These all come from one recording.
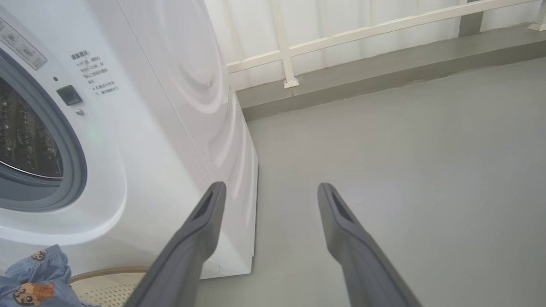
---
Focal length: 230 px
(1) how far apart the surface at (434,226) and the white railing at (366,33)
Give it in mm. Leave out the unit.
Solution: 908
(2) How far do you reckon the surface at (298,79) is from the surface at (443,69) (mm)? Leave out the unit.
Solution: 639
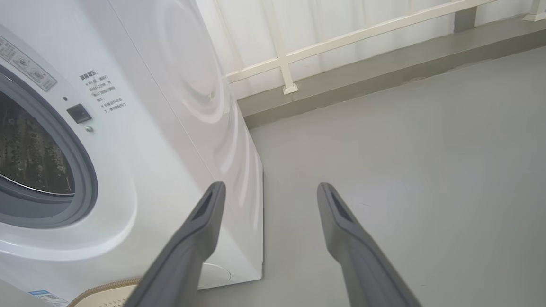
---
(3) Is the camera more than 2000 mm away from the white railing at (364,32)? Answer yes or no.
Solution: No
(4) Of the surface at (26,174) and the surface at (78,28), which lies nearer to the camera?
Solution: surface at (78,28)
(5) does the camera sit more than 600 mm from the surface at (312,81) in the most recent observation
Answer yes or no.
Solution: Yes
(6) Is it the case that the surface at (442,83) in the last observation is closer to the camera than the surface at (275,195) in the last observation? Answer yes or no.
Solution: No
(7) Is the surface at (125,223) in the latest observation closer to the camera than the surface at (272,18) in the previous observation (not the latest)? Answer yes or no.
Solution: Yes
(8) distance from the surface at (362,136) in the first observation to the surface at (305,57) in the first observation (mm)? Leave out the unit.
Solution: 617
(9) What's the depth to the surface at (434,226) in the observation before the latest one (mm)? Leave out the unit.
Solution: 515
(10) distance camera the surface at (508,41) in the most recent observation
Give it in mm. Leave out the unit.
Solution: 967
